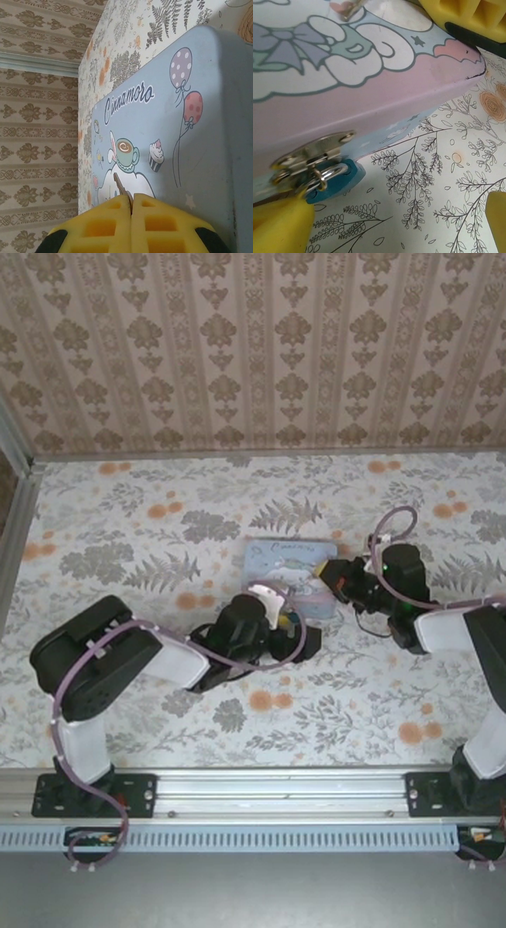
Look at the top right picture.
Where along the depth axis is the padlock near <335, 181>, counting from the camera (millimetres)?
93 mm
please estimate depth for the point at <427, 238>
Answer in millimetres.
120 mm
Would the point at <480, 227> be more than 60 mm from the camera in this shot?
yes
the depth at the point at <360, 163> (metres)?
0.126 m
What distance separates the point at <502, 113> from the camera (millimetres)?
215 mm
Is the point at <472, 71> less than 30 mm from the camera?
no
